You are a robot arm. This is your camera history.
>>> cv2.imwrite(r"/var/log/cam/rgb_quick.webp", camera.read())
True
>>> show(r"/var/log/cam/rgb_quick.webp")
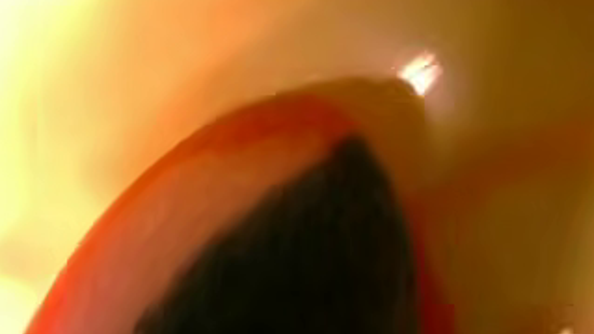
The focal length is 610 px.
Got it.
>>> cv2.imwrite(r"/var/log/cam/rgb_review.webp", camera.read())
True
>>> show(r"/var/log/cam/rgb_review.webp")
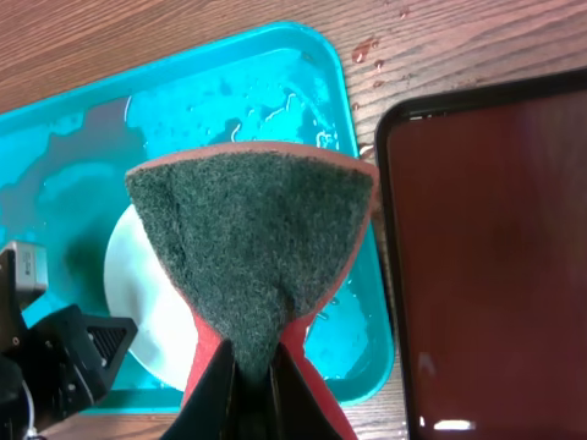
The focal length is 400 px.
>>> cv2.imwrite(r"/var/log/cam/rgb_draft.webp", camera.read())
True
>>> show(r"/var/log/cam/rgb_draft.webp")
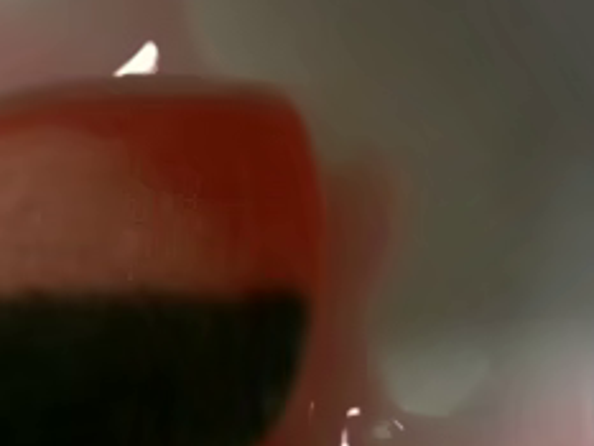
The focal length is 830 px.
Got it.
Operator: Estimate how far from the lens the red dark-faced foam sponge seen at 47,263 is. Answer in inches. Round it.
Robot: roughly 3 inches
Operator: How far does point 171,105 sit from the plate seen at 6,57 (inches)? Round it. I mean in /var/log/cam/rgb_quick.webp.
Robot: roughly 1 inch
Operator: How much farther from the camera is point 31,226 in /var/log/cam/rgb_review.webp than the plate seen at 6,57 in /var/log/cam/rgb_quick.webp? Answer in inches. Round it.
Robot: 11 inches
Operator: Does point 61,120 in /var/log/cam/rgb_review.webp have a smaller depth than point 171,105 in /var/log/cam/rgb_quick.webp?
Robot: no
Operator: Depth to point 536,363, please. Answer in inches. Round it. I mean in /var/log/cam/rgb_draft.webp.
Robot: roughly 4 inches
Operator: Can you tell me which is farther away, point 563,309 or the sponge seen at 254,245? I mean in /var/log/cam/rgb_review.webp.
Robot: point 563,309
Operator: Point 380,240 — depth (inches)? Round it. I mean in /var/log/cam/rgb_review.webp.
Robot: roughly 12 inches
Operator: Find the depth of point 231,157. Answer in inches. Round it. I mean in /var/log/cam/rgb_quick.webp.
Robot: roughly 4 inches
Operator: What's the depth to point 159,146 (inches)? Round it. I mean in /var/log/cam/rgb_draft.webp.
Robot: roughly 3 inches
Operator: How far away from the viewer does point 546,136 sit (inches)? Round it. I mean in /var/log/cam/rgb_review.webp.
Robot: roughly 11 inches
